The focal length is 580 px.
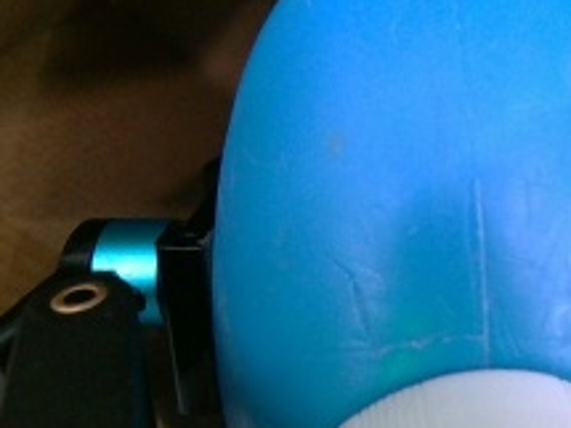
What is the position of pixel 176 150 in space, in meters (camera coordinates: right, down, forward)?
(-0.028, -0.017, 0.159)

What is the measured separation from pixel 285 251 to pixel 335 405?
0.019 metres

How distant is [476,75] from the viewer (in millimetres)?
68

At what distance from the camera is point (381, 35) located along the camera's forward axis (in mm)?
72

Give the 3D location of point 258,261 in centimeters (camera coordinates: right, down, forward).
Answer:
(-0.3, 0.6, 7.4)

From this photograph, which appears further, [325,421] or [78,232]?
[78,232]

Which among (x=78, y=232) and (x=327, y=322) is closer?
(x=327, y=322)

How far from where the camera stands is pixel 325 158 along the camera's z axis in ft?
0.233

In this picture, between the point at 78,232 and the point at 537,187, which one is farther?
the point at 78,232

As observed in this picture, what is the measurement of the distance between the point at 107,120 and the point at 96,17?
0.210ft

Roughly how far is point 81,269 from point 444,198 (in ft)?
0.168

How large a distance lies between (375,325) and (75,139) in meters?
0.088

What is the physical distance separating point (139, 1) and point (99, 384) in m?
0.177

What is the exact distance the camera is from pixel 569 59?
69 millimetres

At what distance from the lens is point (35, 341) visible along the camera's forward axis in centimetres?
7.0

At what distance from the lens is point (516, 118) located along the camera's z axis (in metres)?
0.067

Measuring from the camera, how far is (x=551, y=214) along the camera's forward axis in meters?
0.064

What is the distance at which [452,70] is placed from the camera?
0.227 ft

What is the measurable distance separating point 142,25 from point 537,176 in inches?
7.05

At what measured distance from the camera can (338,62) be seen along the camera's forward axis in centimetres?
7.3

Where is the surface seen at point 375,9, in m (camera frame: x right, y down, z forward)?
(0.012, -0.027, 0.074)
